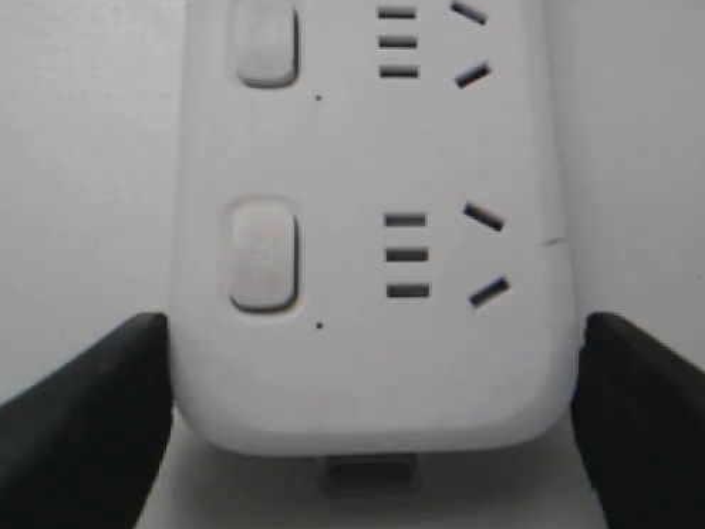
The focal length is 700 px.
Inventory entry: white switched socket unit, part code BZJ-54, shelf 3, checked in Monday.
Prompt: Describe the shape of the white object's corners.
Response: rounded

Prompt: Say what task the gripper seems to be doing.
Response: It seems to be grasping or positioning a white power strip on a white surface.

Prompt: Given 0.09 m, is the surface at (452, 454) nearer the camera than that? Yes or no?
Response: no

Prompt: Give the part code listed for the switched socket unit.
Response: BZJ-54

Prompt: What distance is the power strip @ (375, 367) from the camera at? Tell me briefly.
Response: Depth: 0.119 m.

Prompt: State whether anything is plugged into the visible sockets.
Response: nothing plugged in

Prompt: Compared with the surface at (245, 377), is the surface at (673, 428) closer to the camera? Yes or no?
Response: yes

Prompt: Taking the surface at (421, 43) as the closer one, how much farther is the surface at (685, 31)? Tell me briefly.
Response: Something like 0.038 m.

